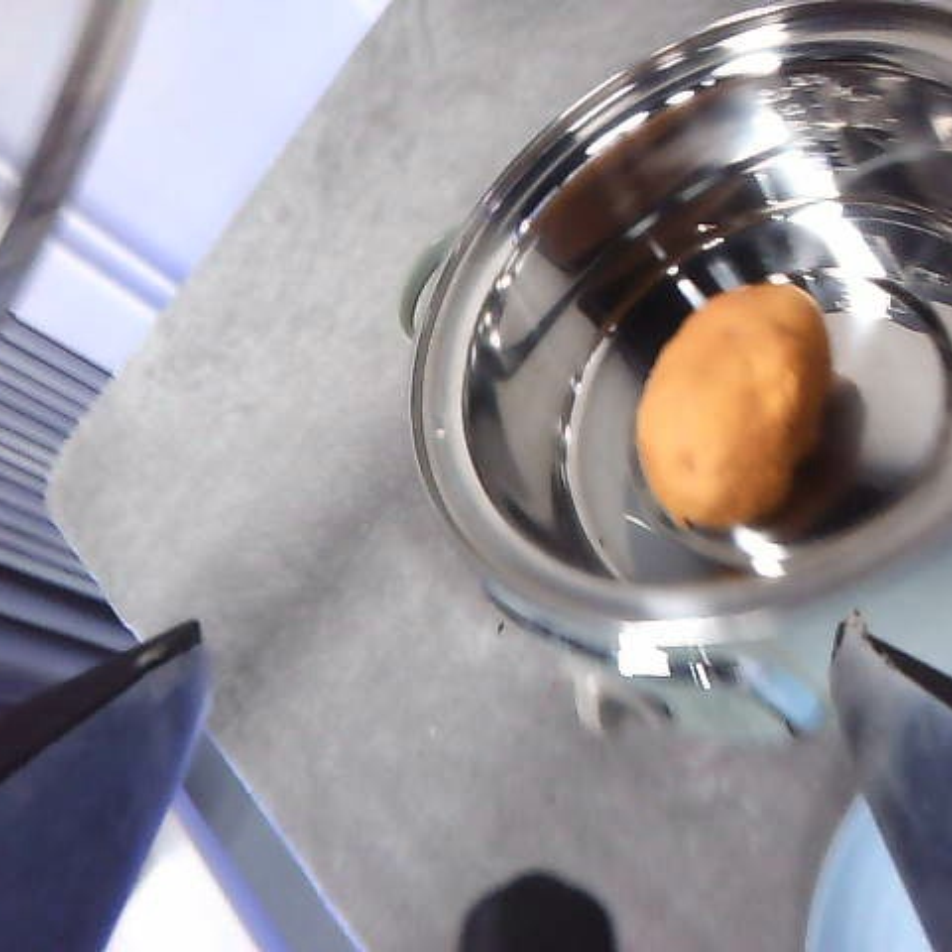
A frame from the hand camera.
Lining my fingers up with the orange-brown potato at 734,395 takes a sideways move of 7.3 centimetres right.
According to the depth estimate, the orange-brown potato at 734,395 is 30.5 centimetres from the camera.
